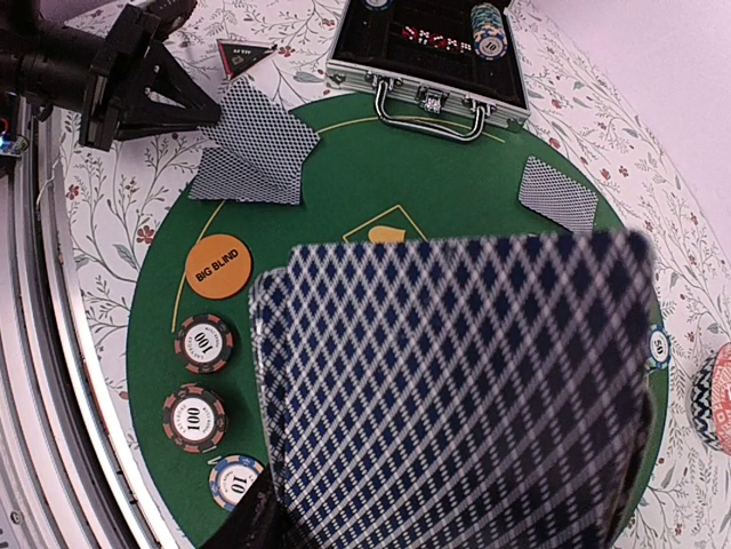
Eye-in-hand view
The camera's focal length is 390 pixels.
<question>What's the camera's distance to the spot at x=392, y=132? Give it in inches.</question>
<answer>The camera is 13 inches from the spot at x=392, y=132.</answer>
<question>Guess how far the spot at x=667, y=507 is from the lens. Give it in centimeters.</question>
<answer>26 centimeters.</answer>
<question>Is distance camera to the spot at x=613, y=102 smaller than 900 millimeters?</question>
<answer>yes</answer>
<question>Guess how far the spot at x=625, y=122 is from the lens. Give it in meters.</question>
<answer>Looks like 0.43 meters.</answer>
